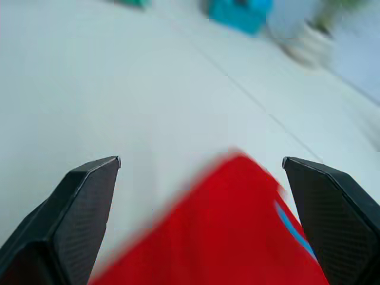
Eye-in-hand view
Prompt: Answer this for the image: the surface at column 223, row 174 closer to the camera than the surface at column 91, row 234?
Response: No

Prompt: Answer this for the image: the surface at column 294, row 190 closer to the camera than the surface at column 79, row 183?
Response: No

Prompt: Answer this for the image: the surface at column 88, row 260 closer to the camera than the surface at column 149, row 216?
Response: Yes

Prompt: How far into the scene is the surface at column 344, row 181, counting from the camera? Tell me briefly.
Response: 0.068m from the camera.

Prompt: Distance, the surface at column 79, row 183 to the surface at column 294, row 190? Tell me briefly.
Response: About 0.079m, straight-line.

